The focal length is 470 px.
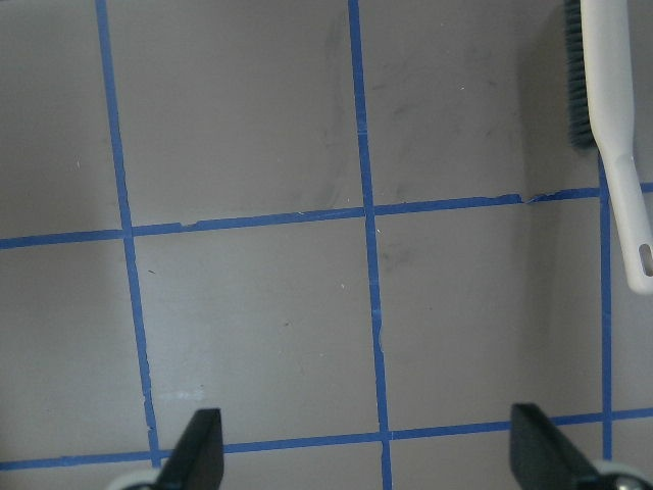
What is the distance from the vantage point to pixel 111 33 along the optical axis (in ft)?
1.483

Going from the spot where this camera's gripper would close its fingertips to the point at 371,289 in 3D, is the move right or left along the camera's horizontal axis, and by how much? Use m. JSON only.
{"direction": "right", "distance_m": 0.033}

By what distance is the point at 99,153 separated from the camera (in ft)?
1.527

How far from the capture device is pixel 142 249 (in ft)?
1.566

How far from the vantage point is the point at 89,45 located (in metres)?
0.453

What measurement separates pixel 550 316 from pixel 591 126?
0.192 metres

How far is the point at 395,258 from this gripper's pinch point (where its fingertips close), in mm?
328

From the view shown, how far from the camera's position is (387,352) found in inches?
19.35

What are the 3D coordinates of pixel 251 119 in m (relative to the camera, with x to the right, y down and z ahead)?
(-0.075, -0.124, 0.463)

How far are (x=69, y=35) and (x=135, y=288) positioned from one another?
0.828 ft

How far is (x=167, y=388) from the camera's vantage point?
49.4cm

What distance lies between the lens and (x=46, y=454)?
0.502m

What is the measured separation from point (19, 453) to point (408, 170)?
50.5 cm

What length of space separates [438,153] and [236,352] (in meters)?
0.288

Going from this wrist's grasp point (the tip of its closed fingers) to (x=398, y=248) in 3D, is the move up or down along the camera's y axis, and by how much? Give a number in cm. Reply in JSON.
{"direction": "up", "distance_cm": 5.6}

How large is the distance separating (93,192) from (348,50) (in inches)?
11.29

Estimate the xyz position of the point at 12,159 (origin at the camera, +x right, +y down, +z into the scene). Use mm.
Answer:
(-311, -86, 466)

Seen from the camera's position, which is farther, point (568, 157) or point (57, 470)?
point (57, 470)

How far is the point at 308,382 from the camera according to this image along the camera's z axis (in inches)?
19.47

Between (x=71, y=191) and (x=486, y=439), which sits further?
(x=486, y=439)

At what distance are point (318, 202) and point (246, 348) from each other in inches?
6.62

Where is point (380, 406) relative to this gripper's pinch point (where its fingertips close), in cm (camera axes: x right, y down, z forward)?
(4.3, 11.1, 33.8)

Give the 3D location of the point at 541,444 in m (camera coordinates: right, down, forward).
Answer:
(0.056, 0.052, 0.124)

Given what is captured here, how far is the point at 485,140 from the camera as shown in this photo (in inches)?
18.38
